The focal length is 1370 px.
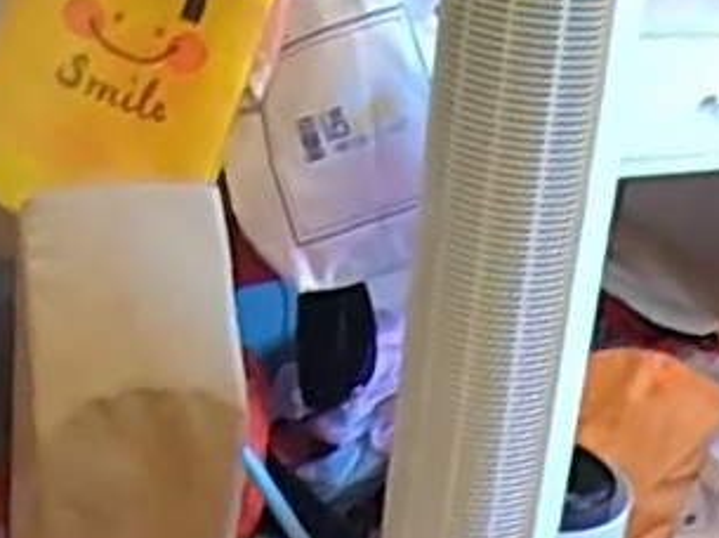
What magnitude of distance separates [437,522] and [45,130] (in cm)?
57.3

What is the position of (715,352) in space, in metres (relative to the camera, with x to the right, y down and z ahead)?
(0.489, 0.116, 1.841)

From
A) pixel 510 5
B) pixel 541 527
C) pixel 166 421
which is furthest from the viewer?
pixel 166 421

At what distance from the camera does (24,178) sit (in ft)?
4.901

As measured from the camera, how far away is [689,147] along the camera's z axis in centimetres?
146.2

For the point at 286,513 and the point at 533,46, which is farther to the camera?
the point at 286,513

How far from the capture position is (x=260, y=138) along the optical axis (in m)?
1.436

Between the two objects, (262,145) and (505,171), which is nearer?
(505,171)

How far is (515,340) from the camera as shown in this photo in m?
1.218

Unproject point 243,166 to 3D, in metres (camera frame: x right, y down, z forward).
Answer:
(-0.119, -0.107, 1.440)

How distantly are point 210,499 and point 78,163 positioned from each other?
1.239 feet

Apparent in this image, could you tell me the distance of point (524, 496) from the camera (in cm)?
124.5

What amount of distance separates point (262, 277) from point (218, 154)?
0.450 feet

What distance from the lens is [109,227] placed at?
132.2 centimetres

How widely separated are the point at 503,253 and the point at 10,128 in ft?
1.853

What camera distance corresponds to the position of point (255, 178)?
1.434 m

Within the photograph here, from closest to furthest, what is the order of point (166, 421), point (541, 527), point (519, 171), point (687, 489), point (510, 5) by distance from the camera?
point (510, 5)
point (519, 171)
point (541, 527)
point (166, 421)
point (687, 489)

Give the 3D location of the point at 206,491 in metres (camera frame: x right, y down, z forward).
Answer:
(-0.152, 0.224, 1.396)

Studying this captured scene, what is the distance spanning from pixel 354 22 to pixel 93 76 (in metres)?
0.275

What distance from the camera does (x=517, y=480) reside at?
4.096ft

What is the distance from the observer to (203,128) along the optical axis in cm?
144.0

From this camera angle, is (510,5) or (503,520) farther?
(503,520)

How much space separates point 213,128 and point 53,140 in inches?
6.66
